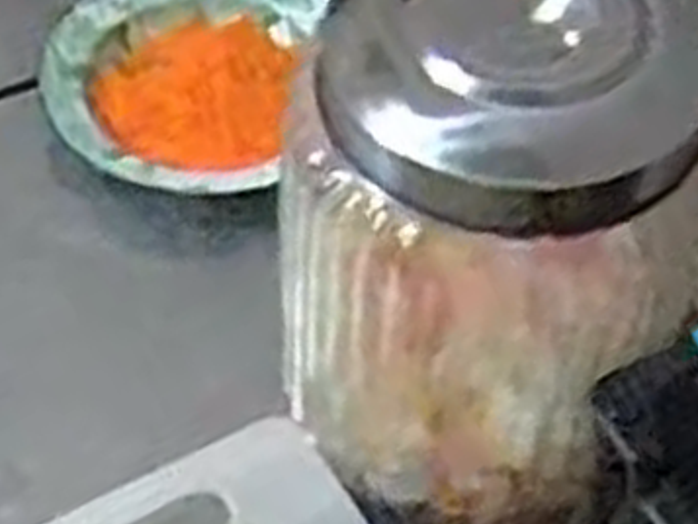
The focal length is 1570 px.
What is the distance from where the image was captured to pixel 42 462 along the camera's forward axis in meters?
0.89

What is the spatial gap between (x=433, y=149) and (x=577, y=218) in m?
0.07

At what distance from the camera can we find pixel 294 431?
0.87 m

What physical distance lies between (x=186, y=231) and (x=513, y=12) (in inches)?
13.34

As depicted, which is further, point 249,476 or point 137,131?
point 137,131

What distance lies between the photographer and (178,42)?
1.08 meters

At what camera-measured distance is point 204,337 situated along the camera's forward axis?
929 mm

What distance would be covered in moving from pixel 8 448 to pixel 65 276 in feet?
0.40

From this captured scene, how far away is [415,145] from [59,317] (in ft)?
1.14

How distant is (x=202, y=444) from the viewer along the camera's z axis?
0.89 meters

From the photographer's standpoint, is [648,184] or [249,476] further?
[249,476]

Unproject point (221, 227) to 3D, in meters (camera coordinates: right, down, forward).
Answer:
(-0.078, -0.021, 0.972)

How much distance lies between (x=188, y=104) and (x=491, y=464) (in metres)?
0.36

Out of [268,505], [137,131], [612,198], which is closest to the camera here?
[612,198]

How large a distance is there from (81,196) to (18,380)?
0.13 meters

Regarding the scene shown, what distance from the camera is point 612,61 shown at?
0.69m

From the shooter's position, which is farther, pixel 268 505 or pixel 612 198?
pixel 268 505

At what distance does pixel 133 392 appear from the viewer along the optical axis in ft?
3.00

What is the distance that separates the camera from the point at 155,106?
3.430ft

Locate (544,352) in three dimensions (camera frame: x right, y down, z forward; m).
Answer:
(0.101, 0.047, 0.811)

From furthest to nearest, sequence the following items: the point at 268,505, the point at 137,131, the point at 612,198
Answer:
the point at 137,131
the point at 268,505
the point at 612,198

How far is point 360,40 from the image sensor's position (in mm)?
713

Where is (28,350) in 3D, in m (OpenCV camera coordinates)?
(-0.191, 0.053, 0.941)
